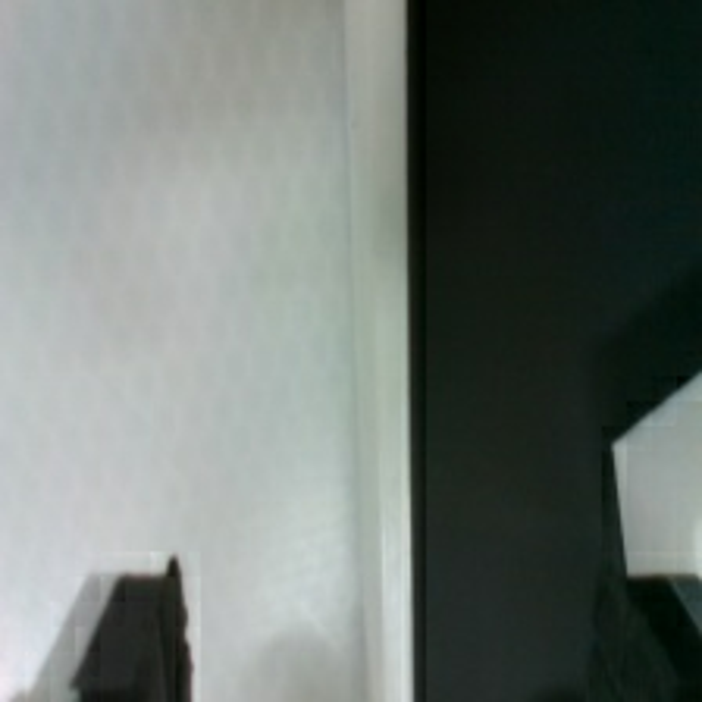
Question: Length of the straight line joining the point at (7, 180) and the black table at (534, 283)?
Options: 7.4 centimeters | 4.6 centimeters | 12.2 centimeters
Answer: 12.2 centimeters

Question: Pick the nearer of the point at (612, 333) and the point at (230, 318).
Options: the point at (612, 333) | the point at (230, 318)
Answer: the point at (230, 318)

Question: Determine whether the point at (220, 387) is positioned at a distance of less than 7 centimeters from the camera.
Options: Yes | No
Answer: No

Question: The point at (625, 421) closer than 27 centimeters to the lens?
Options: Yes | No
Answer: Yes

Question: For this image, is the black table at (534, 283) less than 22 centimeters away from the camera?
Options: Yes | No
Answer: Yes

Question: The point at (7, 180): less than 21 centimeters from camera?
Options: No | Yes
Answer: Yes

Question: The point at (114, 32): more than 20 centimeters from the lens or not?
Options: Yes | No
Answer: No

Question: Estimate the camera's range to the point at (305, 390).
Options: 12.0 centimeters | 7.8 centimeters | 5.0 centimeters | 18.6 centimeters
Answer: 12.0 centimeters

